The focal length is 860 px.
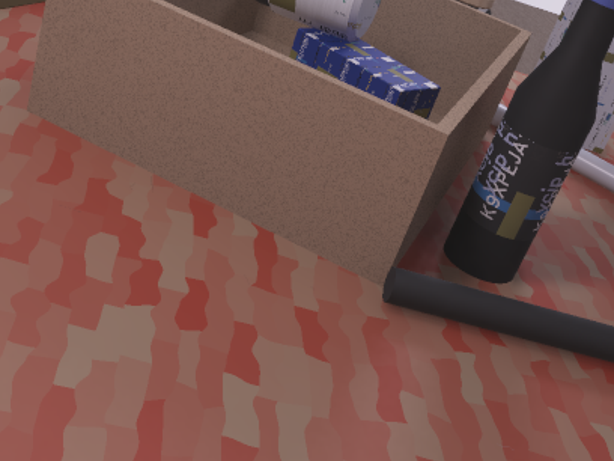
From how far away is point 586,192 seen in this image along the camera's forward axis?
888 millimetres

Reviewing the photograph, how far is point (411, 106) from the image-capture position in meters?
0.74

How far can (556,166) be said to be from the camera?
1.986 ft

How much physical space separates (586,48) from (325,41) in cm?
26.3

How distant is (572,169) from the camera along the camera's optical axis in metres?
0.93

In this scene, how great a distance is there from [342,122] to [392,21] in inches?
15.64

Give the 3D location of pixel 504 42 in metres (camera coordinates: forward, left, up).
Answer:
(0.888, -0.206, 0.194)

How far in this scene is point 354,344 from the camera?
0.53 metres

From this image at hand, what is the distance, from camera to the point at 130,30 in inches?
23.45

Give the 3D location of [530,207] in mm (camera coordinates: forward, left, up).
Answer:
(620, -162, 17)

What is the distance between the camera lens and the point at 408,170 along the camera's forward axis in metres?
0.56

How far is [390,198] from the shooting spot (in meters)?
0.57

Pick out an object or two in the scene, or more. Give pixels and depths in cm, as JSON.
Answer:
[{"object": "bottle", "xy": [538, 140], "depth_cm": 59.7}]
